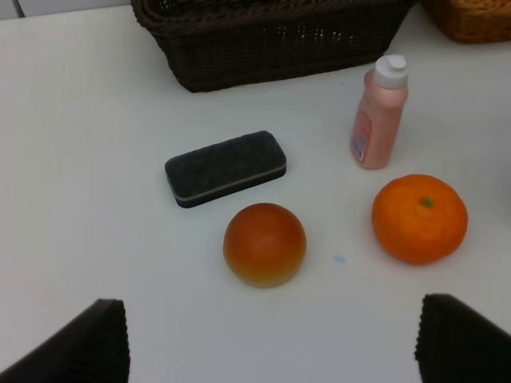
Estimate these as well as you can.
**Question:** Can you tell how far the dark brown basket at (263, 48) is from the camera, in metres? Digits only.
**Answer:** 0.471

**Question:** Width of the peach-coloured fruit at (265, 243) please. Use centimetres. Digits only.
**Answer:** 6.0

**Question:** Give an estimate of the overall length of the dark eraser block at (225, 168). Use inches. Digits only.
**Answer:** 4.1

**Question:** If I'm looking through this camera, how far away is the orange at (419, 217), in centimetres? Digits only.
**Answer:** 35.1

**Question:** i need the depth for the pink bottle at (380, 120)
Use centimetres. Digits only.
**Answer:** 38.7

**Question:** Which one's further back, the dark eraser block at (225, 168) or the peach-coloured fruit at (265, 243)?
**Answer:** dark eraser block

